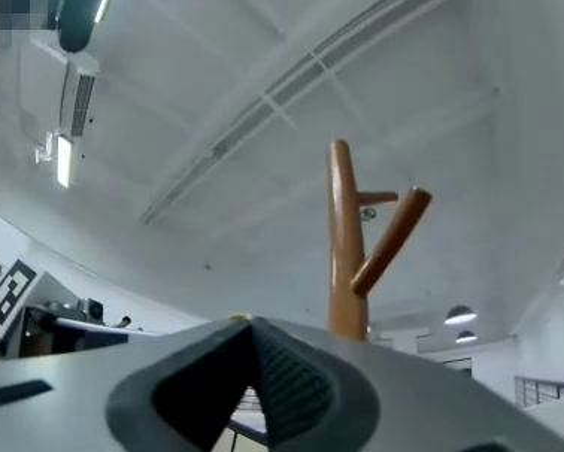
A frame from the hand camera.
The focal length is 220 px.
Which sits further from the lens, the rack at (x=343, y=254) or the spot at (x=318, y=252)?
spot at (x=318, y=252)

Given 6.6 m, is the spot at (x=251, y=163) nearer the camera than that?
yes

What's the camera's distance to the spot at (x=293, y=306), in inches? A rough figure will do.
239

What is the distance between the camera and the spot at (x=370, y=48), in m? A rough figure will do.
1.54

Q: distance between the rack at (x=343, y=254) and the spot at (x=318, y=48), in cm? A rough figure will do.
189

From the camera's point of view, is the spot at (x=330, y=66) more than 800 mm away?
yes

